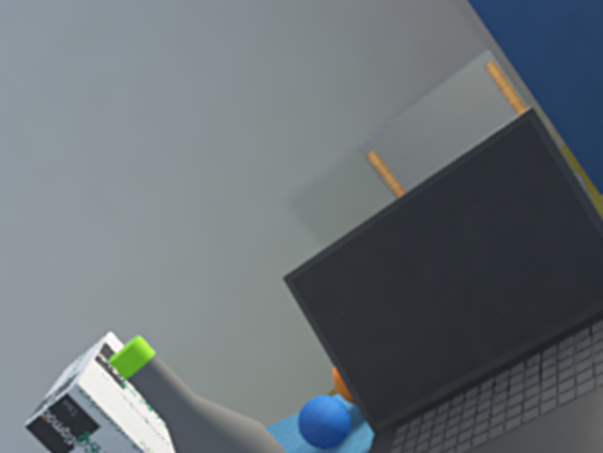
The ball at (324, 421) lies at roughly 95.6 cm from the camera.
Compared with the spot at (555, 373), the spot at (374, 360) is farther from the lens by 16.7 cm.
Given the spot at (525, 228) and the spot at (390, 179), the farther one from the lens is the spot at (390, 179).
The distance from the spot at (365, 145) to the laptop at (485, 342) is 134.2 cm.
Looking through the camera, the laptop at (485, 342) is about 83.9 cm away.
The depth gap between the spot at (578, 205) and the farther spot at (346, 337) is 13.5 cm.
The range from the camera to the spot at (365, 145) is 213.9 cm.
